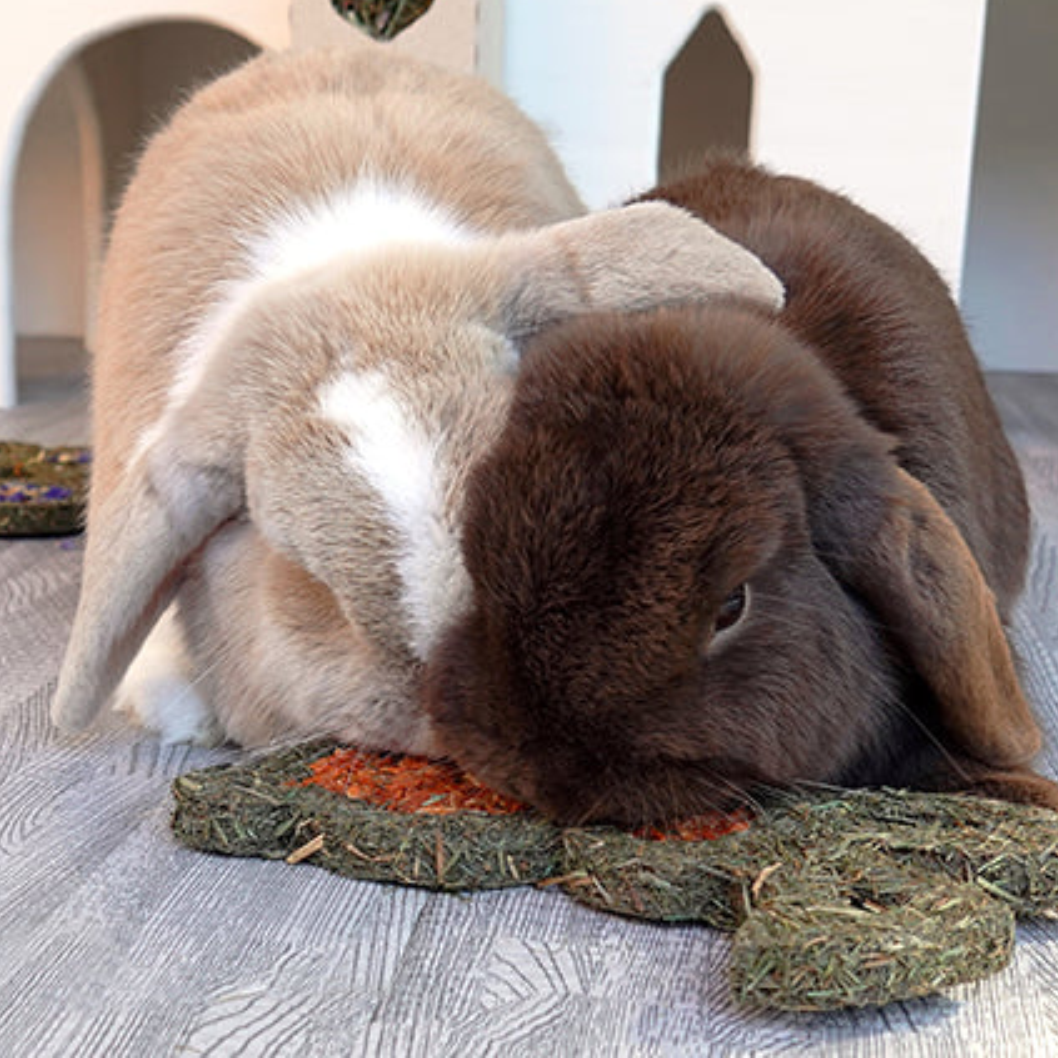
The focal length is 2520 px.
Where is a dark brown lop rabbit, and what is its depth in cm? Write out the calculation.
Pixel: (749, 541)
Opposite edges: (554, 811), (934, 271)
Apparent span = √((934 - 554)² + (811 - 271)²) = 660 px
Physical span ≈ 16.9 cm
Distance = focal length × physical span / apparent span = 2520 × 16.9 / 660 = 64.5 cm
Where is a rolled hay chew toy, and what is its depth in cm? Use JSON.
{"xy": [736, 876], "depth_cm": 64.2}
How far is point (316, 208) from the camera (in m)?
0.79
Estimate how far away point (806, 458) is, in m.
0.64
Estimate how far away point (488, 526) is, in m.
0.63
